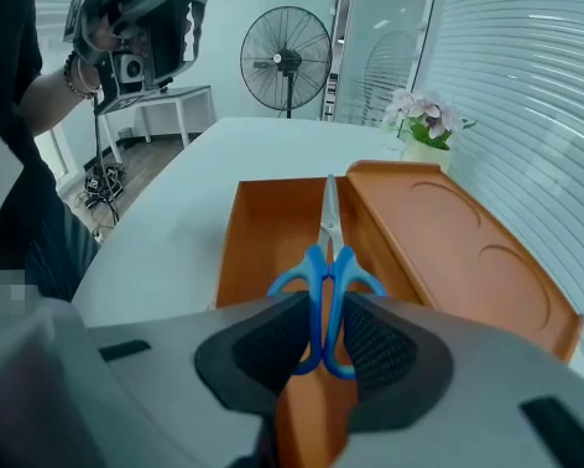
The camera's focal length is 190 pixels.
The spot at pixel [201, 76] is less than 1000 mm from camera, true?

No

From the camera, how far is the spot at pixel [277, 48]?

About 956 mm

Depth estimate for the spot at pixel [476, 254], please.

About 112 mm

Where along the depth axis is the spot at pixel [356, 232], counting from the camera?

About 207 mm

